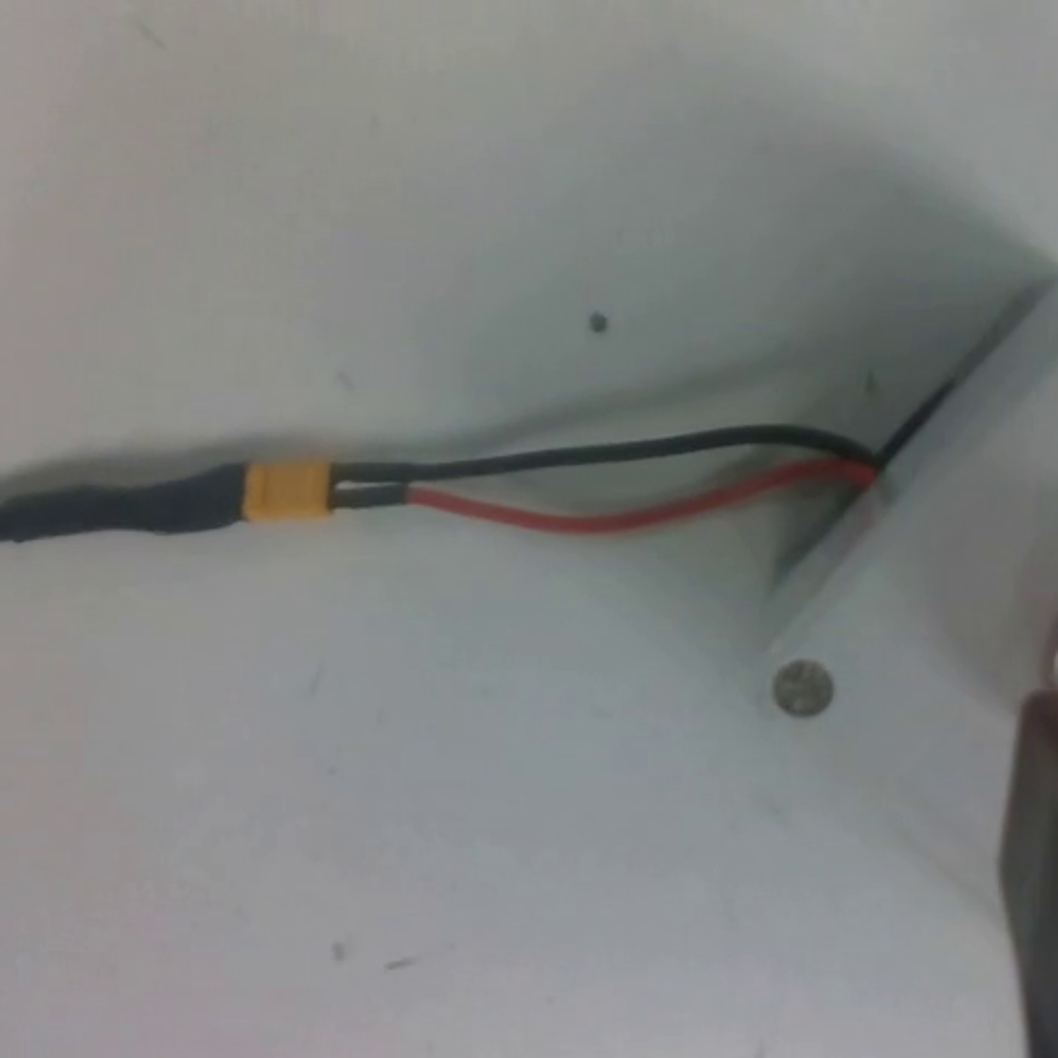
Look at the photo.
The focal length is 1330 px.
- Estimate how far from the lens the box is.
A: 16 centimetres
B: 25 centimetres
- A
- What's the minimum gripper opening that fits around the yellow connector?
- 1 centimetre
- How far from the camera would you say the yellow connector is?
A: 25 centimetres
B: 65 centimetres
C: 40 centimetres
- A
